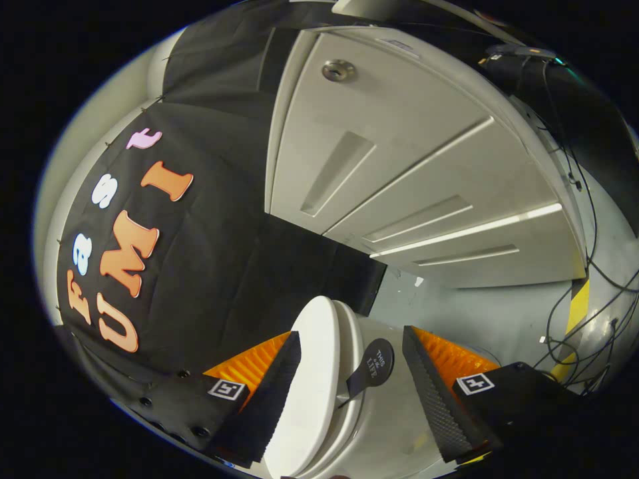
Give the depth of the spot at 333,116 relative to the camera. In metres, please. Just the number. 0.114
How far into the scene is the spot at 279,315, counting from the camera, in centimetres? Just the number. 93.7
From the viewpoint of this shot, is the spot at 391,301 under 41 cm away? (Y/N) N
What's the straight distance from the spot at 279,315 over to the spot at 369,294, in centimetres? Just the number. 49.6
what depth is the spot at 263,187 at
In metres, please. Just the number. 1.040
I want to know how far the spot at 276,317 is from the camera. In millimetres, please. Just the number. 931
